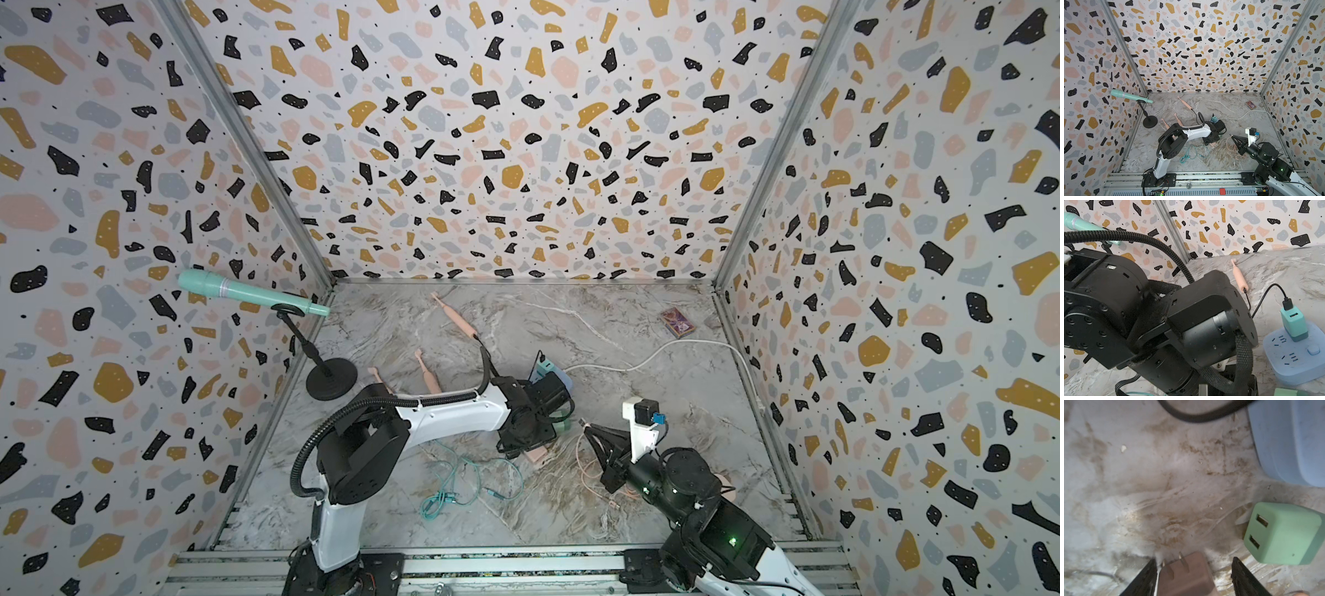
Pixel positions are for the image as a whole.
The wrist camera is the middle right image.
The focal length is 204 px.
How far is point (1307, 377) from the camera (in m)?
0.309
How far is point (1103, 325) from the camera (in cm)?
14.3
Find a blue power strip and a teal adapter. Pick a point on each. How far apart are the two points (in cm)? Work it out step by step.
Blue power strip: at (1301, 354), depth ~ 32.2 cm
Teal adapter: at (1293, 323), depth ~ 32.0 cm
Offset in the image plane ~ 4.8 cm
Depth offset = 32.2 - 32.0 = 0.2 cm
Straight-line distance = sqrt(offset in the image plane**2 + depth offset**2) = sqrt(4.8**2 + 0.2**2) = 4.8 cm
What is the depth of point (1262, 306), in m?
0.495
